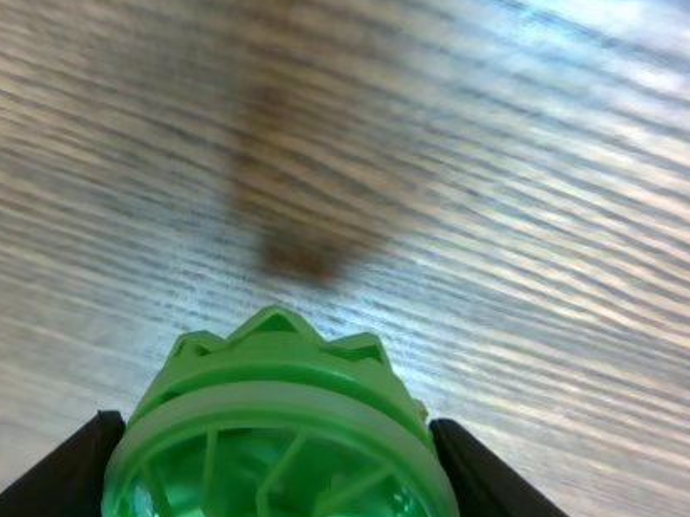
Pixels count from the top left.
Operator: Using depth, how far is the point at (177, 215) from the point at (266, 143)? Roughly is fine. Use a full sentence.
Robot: In the real scene, the point at (177, 215) and the point at (266, 143) are separated by 1 inch, point to point.
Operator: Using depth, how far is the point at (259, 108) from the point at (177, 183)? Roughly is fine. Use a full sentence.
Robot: In the real scene, the point at (259, 108) and the point at (177, 183) are separated by 1 inch, point to point.
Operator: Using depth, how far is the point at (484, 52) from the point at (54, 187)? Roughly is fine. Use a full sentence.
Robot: In the real scene, the point at (484, 52) and the point at (54, 187) are separated by 4 inches, point to point.
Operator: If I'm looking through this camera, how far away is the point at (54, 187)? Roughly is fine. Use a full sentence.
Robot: Relative to the camera, the point at (54, 187) sits at a depth of 5 inches.
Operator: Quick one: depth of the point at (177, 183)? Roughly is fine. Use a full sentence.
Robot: The point at (177, 183) has a depth from the camera of 5 inches.
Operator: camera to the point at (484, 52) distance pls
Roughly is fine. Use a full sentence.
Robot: The estimated depth of the point at (484, 52) from the camera is 4 inches.
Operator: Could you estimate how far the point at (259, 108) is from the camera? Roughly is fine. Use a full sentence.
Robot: The distance between the lens and the point at (259, 108) is 4 inches.
